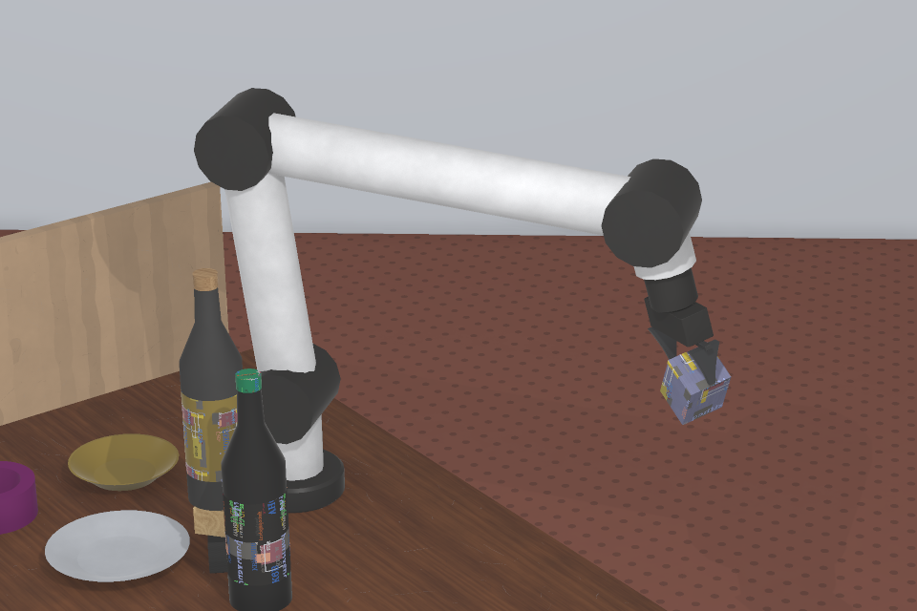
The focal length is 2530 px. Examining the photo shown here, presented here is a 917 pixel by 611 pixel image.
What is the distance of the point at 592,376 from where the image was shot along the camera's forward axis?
5099 mm

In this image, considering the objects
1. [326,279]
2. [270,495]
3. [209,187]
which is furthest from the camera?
[326,279]

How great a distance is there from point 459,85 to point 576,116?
0.270 m

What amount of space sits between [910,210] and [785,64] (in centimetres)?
45.1

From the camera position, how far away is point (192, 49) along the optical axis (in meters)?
5.650

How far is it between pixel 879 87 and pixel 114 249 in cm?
244.4

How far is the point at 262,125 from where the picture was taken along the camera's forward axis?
10.069ft

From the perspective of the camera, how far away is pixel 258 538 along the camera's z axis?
298.5 centimetres

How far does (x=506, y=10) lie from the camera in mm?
5564

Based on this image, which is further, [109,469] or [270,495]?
[109,469]

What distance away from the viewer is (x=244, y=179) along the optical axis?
10.122 ft

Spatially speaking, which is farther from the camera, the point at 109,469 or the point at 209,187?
the point at 209,187

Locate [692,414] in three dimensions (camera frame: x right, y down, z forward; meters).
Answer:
(0.284, 0.133, 3.077)

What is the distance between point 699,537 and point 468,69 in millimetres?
1522

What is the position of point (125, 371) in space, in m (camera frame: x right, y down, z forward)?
(-0.488, 0.097, 3.712)

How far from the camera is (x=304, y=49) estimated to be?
5.632m

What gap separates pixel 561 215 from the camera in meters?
2.987
